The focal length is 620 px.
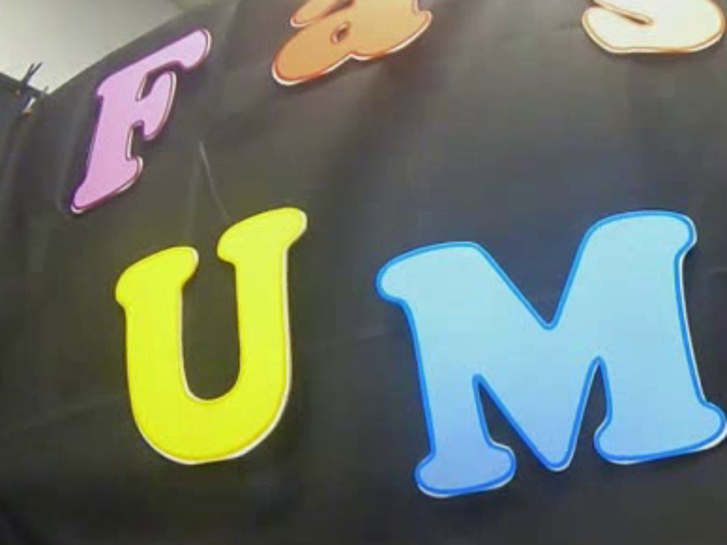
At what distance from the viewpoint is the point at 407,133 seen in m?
0.746

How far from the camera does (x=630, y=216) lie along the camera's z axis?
0.619m

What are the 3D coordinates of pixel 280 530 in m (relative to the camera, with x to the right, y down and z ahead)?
(-0.128, 0.328, 0.674)

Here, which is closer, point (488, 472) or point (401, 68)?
point (488, 472)

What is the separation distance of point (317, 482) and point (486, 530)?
0.210 metres

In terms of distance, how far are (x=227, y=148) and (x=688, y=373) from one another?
709 mm

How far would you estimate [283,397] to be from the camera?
699 millimetres

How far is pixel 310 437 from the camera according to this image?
68.4cm

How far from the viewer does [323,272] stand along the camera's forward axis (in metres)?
0.727

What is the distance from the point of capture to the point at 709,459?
1.676ft

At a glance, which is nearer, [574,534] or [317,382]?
[574,534]

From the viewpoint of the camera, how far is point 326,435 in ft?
2.218

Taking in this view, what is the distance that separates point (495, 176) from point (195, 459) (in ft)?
1.729

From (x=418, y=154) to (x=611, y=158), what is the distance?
230 millimetres

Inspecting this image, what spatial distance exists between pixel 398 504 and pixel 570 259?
36.0 cm

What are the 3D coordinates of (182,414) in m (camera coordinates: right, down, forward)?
(-0.250, 0.177, 0.746)

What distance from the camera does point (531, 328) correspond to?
0.620 m

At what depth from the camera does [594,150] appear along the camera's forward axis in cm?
65.8

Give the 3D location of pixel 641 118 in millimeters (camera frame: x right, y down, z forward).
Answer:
(305, -221, 652)

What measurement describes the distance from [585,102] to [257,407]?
0.558 m
